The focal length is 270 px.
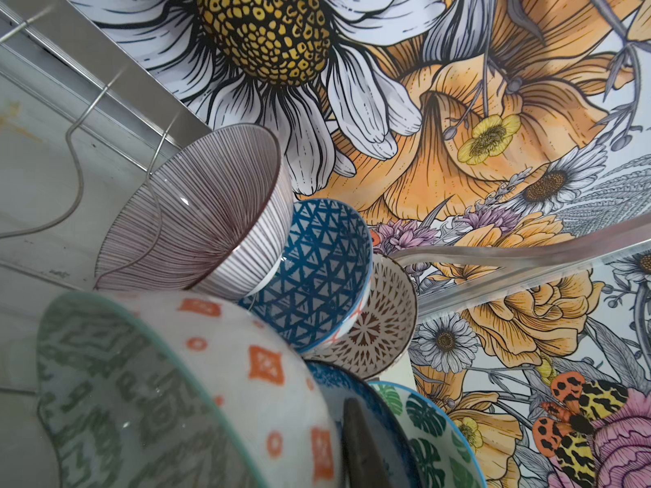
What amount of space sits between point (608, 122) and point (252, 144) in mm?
401

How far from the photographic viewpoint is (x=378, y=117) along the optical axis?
0.283m

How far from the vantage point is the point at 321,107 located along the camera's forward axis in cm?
27.1

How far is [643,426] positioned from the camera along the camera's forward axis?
37.9cm

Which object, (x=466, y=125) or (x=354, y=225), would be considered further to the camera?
(x=466, y=125)

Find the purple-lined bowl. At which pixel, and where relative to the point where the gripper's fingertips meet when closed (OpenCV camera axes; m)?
[207,219], offset (-0.080, -0.070, 0.097)

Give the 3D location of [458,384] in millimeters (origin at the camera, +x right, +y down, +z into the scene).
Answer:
(271, 268, 540)

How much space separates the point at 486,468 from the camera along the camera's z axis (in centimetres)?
46.0

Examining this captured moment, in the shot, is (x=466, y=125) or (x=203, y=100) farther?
(x=466, y=125)

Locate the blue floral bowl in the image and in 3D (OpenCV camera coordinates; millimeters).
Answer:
(327,379), at (1, 70, 147)

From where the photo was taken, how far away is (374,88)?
0.261 meters

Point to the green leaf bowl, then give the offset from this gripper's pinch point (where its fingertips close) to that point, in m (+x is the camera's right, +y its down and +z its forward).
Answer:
[422, 418], offset (0.068, 0.060, 0.095)

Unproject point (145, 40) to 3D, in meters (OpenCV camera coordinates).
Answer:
(-0.138, -0.146, 0.220)

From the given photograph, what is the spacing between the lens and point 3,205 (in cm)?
14.6

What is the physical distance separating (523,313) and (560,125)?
35.4cm

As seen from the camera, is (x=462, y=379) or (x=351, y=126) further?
(x=462, y=379)

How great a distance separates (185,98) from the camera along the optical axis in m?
0.255

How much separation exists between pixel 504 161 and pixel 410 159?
0.122 metres

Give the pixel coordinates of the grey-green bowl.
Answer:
(156, 402)

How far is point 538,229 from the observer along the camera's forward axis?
0.462 metres

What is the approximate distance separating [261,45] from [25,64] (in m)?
0.151
